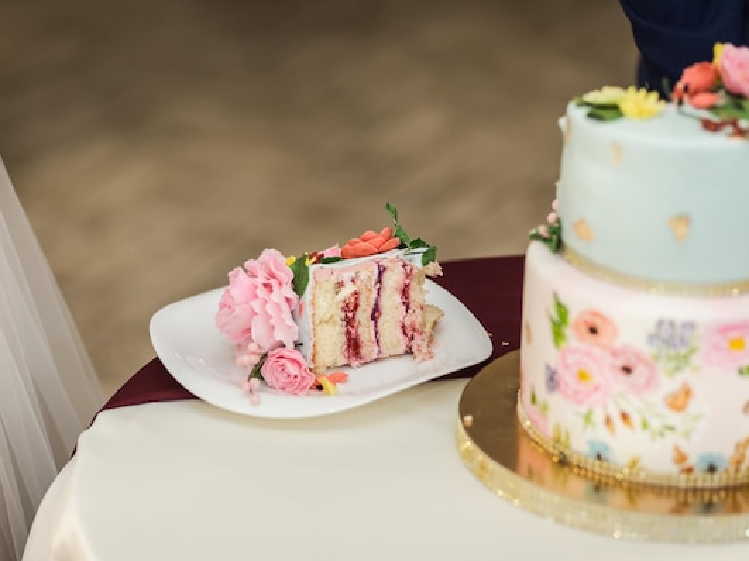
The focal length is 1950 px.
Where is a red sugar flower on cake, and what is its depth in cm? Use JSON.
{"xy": [370, 244], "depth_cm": 150.6}
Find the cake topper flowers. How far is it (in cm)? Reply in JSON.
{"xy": [621, 103], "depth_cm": 127.6}
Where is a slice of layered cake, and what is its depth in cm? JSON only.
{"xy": [330, 309], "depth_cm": 147.1}
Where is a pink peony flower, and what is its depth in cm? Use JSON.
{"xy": [260, 303], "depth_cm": 146.3}
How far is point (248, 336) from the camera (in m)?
1.49
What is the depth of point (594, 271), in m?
1.30
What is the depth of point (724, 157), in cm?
123.7
